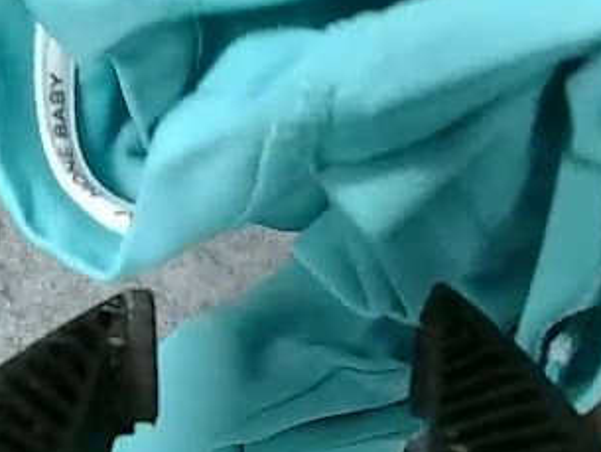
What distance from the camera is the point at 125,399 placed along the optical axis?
0.122m

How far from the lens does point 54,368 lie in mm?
113

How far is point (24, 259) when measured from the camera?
301 millimetres

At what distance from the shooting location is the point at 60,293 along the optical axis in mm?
301

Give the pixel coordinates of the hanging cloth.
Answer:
[371, 103]

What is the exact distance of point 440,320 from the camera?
0.415 ft

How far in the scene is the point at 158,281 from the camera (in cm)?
31.3

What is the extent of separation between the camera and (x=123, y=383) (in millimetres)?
122

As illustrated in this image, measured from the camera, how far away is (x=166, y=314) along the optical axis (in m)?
0.310
